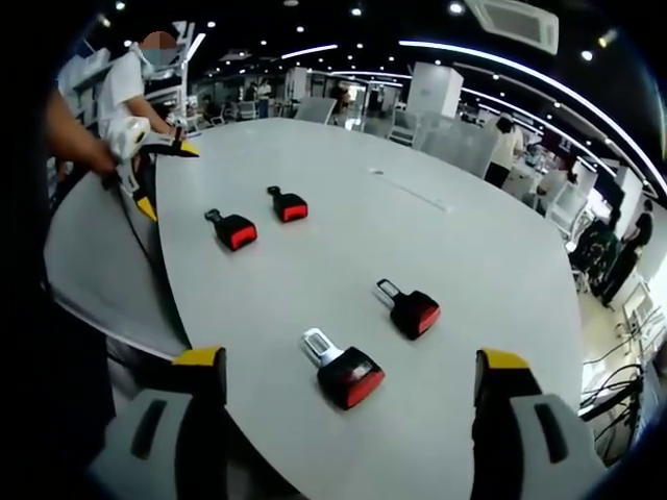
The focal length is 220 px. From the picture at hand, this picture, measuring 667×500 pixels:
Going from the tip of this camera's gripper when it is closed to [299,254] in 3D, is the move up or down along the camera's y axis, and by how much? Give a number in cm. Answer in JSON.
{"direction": "up", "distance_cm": 6.2}

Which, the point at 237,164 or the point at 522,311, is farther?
the point at 237,164

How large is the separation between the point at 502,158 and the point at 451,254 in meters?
2.496

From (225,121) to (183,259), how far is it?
553.9 cm

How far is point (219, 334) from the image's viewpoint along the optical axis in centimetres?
20.9

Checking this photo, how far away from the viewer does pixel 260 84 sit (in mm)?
4675

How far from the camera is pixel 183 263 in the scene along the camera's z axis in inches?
10.97

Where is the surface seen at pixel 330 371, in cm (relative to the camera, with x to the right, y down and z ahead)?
(-0.9, 10.4, 17.7)

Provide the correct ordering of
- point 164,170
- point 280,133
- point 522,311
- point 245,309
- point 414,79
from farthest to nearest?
1. point 414,79
2. point 280,133
3. point 164,170
4. point 522,311
5. point 245,309

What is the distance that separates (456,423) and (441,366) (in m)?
0.074

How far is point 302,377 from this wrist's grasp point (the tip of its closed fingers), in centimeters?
9.7

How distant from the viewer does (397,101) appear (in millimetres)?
4638

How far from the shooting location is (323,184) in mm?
529

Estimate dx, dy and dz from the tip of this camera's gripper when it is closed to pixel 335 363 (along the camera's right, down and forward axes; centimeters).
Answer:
(-0.9, 3.7, 5.9)

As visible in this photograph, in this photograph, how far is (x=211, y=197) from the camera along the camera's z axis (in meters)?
0.434

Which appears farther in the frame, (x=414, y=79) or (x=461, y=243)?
(x=414, y=79)

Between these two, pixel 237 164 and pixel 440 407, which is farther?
pixel 237 164

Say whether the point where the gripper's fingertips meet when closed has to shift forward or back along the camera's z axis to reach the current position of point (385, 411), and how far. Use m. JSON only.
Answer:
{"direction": "forward", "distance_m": 0.045}

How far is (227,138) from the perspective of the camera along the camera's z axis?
953 mm

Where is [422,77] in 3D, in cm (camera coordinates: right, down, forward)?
(176.2, -381.9, 335.3)

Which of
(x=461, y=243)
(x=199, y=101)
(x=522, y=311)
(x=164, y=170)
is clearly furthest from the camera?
(x=199, y=101)

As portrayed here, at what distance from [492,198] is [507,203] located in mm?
90

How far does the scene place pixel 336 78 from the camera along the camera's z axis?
516.9 centimetres

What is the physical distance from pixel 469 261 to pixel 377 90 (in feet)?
21.557

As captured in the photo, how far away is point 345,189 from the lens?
0.524 meters

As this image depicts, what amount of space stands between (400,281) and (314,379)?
0.182 meters

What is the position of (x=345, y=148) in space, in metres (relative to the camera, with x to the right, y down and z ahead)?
(0.020, -0.452, 0.860)
